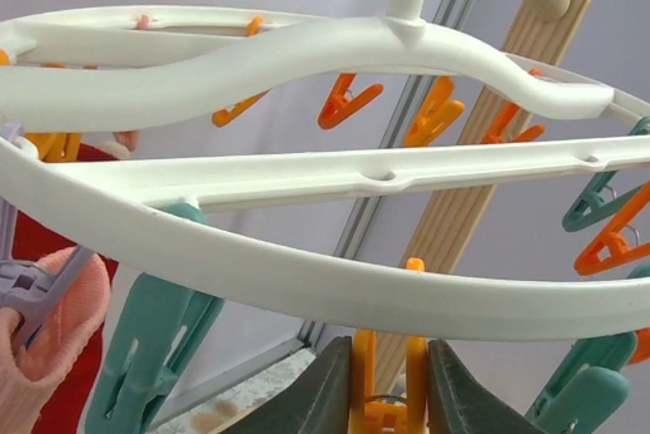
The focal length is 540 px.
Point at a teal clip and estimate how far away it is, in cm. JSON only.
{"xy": [168, 316], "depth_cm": 14.1}
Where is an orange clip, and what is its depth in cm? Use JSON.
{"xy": [386, 424], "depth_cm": 14.5}
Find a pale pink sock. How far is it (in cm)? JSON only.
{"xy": [18, 380], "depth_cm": 16.6}
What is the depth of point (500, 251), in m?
0.81
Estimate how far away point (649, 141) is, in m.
0.27
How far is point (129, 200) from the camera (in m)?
0.12
